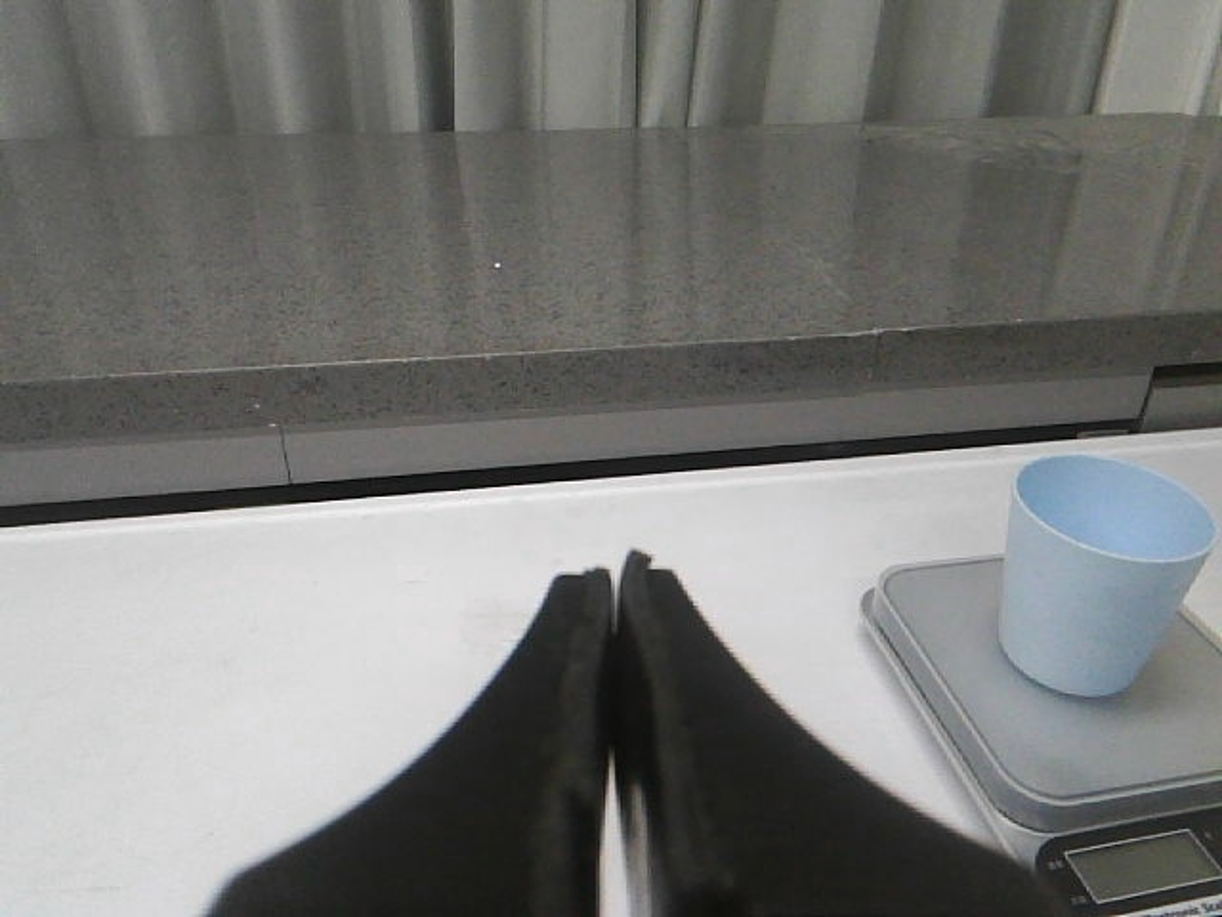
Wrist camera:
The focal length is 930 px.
**Suppose I mirror this picture across its vertical axis. Would the cup then appear on the right or left?**
left

**Starting from the middle of the photo, should the arm slide left or right to avoid the cup?**
left

**Compared with the right side of the image, does the left side show less or more of the scale at (1096, 791)?**
less

